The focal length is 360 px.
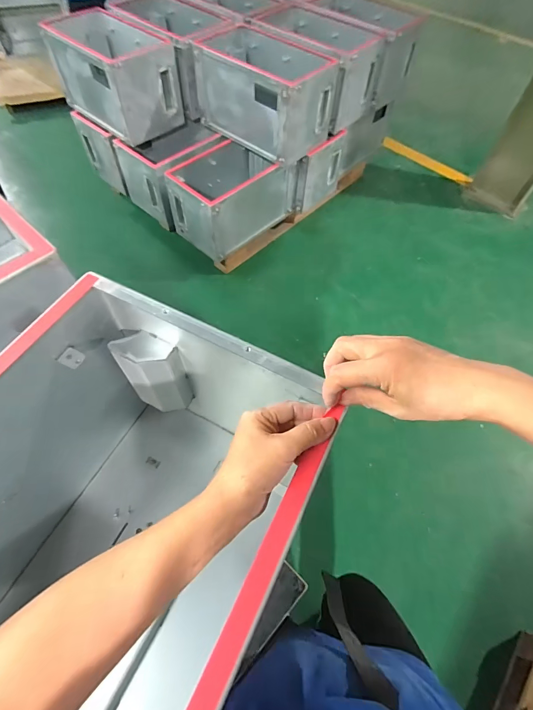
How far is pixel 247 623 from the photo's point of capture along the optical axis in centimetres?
23.2

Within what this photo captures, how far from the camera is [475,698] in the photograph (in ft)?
3.291

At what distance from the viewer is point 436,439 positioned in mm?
1349

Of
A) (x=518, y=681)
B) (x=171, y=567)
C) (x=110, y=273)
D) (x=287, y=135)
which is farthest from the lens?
(x=110, y=273)

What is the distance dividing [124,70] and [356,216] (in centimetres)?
131.8

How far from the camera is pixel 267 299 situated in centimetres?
169.3

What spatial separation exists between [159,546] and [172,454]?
0.377m

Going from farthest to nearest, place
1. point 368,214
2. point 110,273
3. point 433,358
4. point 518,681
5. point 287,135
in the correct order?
point 368,214, point 110,273, point 287,135, point 518,681, point 433,358

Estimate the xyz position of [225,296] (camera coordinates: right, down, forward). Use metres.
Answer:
(-0.195, -0.277, 1.694)

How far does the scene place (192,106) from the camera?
1.699 metres

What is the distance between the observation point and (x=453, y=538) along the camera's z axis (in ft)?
3.993

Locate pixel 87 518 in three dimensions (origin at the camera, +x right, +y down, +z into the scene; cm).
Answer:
(-27.0, 24.6, 53.9)

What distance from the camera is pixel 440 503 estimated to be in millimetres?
1301

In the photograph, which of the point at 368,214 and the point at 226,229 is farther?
the point at 368,214

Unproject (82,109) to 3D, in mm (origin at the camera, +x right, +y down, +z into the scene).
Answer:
(-859, -1150, 1673)

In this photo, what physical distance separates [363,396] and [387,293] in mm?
1541

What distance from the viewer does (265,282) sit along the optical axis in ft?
5.685

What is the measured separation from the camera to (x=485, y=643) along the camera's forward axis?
1074 millimetres

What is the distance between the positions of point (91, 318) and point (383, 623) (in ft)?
2.293

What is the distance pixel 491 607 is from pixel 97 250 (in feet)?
7.484

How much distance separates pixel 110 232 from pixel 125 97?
716mm

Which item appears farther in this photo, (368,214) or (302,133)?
(368,214)

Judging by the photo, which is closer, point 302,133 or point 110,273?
point 302,133
